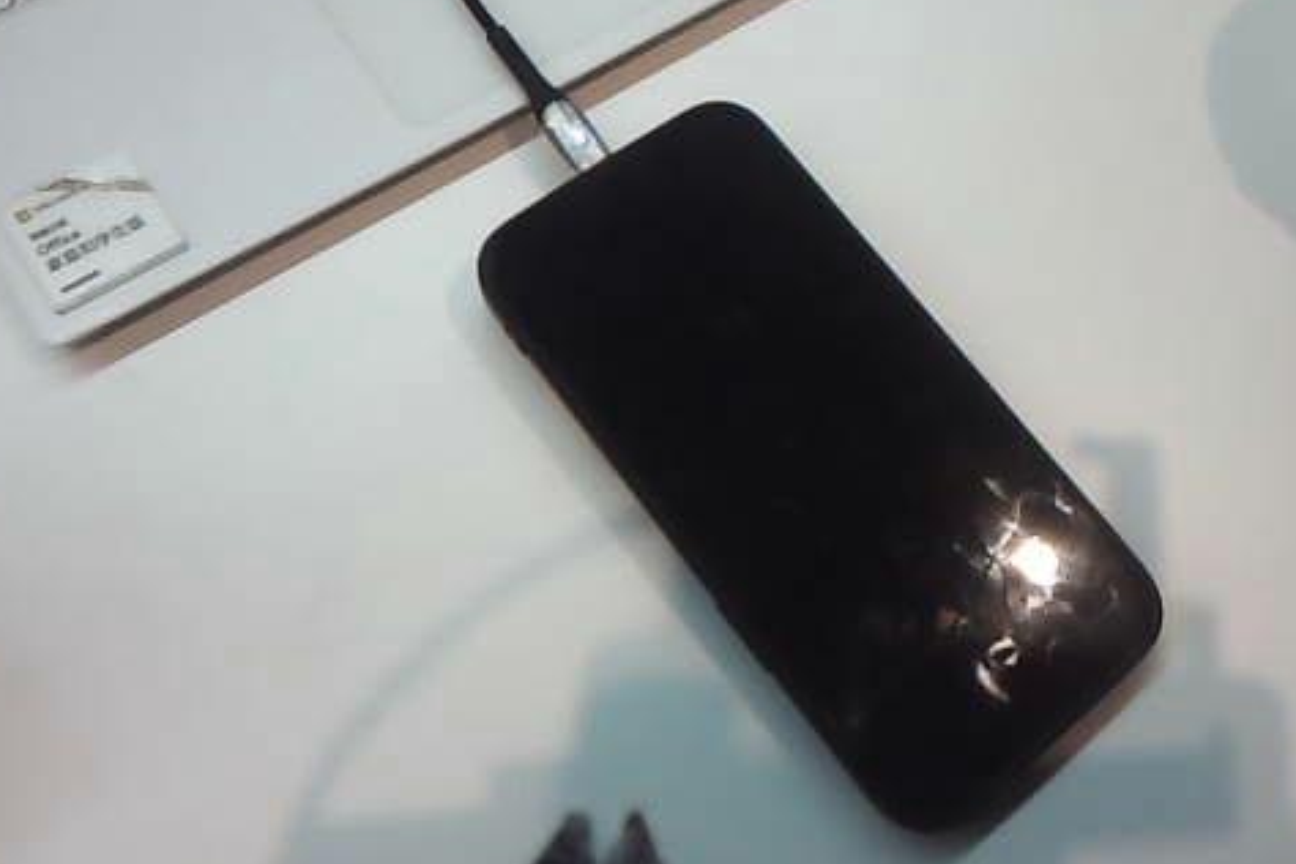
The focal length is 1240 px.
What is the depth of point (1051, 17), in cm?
33.6
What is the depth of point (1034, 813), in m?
0.27
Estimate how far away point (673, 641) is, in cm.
27.0
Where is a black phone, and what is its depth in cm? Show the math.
Location: (909, 564)
Opposite edges: (594, 169), (1055, 742)
Size in pixels = sqrt((1055 - 594)^2 + (742 - 169)^2) = 735 px
Physical size: about 16.3 cm
Depth = focal length * physical size / size in pixels = 1240 * 16.3 / 735 = 27.5 cm
